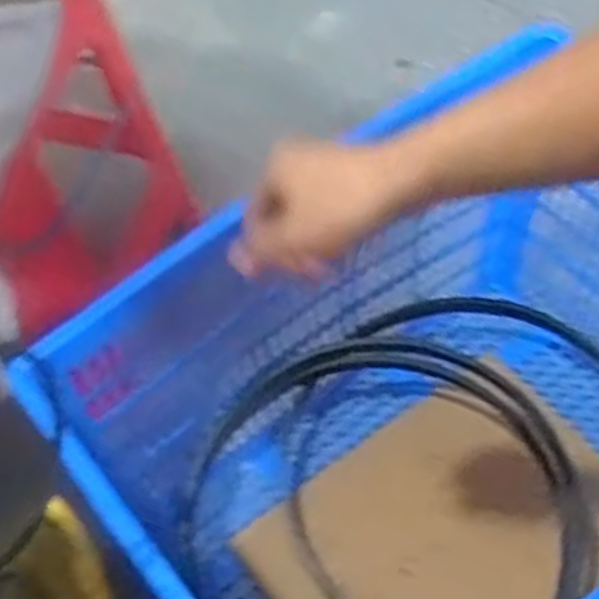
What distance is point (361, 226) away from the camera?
0.555m

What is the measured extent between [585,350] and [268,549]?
1.682ft

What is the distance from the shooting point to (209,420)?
1089 mm

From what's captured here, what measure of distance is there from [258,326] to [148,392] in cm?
18.9

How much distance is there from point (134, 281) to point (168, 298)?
0.044 metres

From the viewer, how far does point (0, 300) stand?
1101mm

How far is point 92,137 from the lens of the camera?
1389 mm

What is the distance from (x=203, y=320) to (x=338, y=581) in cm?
34.7

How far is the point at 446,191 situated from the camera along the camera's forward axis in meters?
0.529

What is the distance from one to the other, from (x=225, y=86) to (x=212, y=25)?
156 millimetres

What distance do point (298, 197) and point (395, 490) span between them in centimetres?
65.8

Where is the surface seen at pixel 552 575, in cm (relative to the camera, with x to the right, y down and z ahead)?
(31.4, 34.2, 111.3)

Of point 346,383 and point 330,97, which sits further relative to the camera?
point 330,97

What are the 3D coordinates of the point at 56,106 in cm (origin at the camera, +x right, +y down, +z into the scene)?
(-33.7, -25.8, 134.7)

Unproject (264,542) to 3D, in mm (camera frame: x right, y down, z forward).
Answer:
(-43, 298, 1101)

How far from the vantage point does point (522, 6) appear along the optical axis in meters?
1.760

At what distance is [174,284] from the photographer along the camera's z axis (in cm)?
91.3

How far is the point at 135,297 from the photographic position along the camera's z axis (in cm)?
89.1

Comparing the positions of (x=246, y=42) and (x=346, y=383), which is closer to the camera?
(x=346, y=383)

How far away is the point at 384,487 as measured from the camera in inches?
45.39
